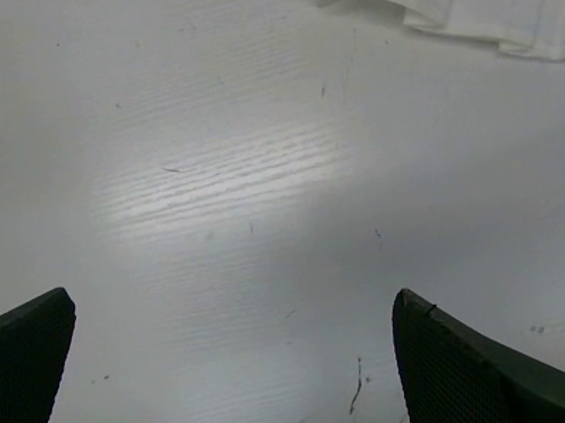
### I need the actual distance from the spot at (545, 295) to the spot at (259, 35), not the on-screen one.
25.4 centimeters.

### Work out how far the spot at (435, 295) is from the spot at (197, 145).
18.8 centimeters.

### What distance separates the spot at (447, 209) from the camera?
36.9 centimeters.

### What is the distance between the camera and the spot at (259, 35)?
37.2 centimeters.

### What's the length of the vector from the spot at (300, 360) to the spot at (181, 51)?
22.5 centimeters.

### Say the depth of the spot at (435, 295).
37.2 centimeters.

